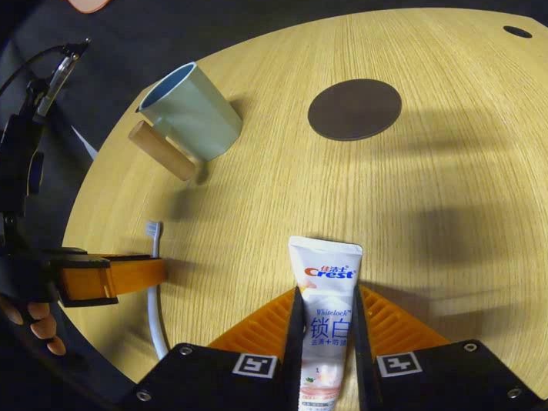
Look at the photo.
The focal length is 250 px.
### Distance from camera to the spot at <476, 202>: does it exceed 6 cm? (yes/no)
Yes

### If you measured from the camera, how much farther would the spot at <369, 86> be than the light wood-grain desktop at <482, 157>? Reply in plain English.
Something like 8.6 cm.

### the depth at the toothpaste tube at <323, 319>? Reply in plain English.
Depth: 12.8 cm.

